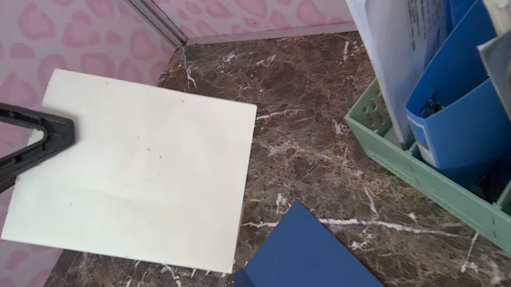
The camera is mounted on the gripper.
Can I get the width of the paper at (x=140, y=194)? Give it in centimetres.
The width of the paper at (x=140, y=194) is 11.2 centimetres.
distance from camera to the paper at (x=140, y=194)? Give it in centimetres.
The range from the camera to the paper at (x=140, y=194) is 19.9 centimetres.
